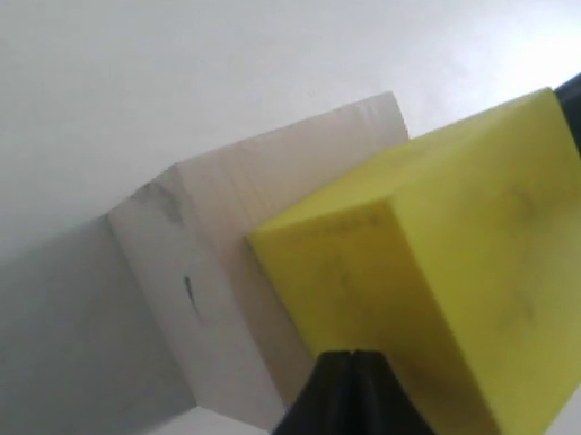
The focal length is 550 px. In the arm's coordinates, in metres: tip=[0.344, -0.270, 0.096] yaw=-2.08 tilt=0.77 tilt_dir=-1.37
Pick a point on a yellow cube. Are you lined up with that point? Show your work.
Yellow cube: at (459, 256)
Where the gripper would land if lowered vertically: (273, 376)
Error right in the picture ≈ 0.003 m
Error up in the picture ≈ 0.028 m
Picture right, in the arm's axes = (cos(yaw), sin(yaw)) = (cos(-2.08), sin(-2.08)) = (-0.487, -0.873)
Picture up, in the arm's axes = (-sin(yaw), cos(yaw)) = (0.873, -0.487)
Move = error right * picture right + error up * picture up = 0.003 * (-0.487, -0.873) + 0.028 * (0.873, -0.487) = (0.023, -0.016) m
New position = tip + move = (0.344, -0.270) + (0.023, -0.016) = (0.367, -0.286) m
Length of the move = sqrt(0.023^2 + (-0.016)^2) = 0.028 m
Lined up (within 0.02 m)? 0.028 >= 0.02, so no
